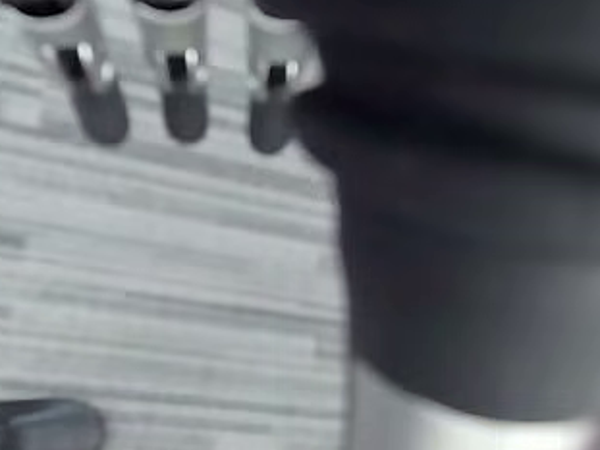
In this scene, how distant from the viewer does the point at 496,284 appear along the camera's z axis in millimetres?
63

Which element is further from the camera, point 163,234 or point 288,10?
point 163,234

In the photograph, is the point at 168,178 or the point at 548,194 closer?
the point at 548,194

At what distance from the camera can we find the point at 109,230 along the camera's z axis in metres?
0.596

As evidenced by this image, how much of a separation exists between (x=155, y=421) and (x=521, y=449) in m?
0.562

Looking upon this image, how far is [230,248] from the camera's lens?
25.34 inches

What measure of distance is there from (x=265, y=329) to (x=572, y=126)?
60.5cm

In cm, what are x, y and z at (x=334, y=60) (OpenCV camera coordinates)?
(0.3, -1.6, 5.9)

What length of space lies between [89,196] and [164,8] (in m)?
0.477

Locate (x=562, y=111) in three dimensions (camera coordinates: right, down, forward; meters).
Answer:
(0.022, -0.010, 0.052)

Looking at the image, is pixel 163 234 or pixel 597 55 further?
pixel 163 234

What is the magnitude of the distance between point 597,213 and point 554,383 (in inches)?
0.94

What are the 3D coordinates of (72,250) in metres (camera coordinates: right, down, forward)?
(-0.231, 0.025, 0.578)

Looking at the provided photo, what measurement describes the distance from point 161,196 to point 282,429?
286mm

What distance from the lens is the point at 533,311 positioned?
0.065 m

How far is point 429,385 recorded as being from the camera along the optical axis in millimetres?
72

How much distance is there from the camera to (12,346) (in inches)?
21.36

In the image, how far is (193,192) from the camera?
640 millimetres

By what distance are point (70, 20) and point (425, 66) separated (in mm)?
104

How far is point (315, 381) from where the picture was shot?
65.2cm

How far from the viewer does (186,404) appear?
0.594m
